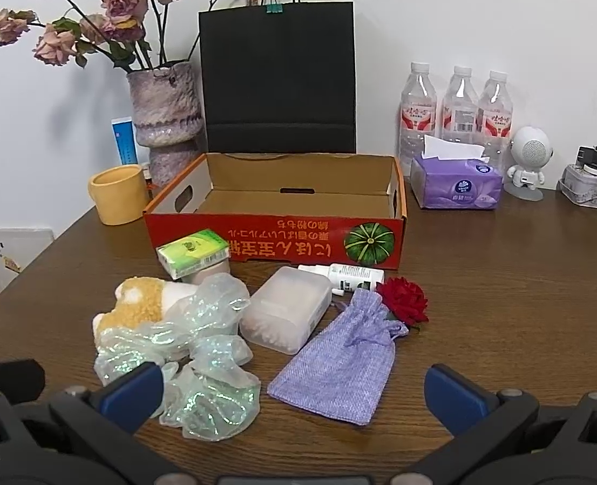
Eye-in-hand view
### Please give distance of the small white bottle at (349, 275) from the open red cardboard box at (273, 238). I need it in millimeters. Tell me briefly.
Looks like 105 mm.

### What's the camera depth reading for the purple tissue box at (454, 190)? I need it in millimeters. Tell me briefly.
The depth is 606 mm.

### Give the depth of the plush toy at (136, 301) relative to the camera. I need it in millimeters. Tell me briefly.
The plush toy at (136, 301) sits about 365 mm away.

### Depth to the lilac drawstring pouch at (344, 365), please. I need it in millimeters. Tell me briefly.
340 mm from the camera.

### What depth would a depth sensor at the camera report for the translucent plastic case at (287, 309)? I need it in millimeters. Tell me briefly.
Maybe 365 mm.

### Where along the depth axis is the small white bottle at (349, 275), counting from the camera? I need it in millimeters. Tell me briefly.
It's about 437 mm away.

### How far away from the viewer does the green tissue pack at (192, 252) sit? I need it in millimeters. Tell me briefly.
Close to 406 mm.

